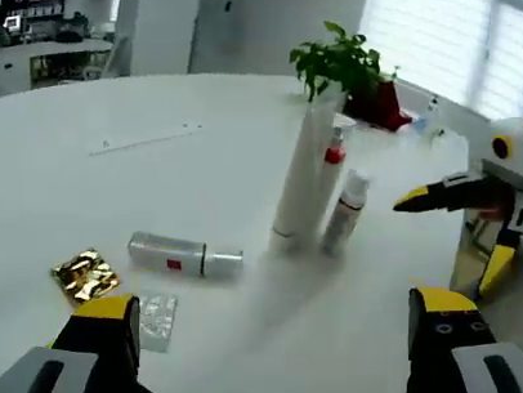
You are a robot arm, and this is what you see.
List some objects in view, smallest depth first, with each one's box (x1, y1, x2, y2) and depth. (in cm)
1. clear plastic packet: [139, 294, 178, 353]; 22.1 cm
2. gold foil packet: [52, 249, 120, 303]; 22.2 cm
3. tall white bottle: [272, 88, 341, 251]; 29.7 cm
4. green potted plant: [290, 21, 410, 131]; 92.4 cm

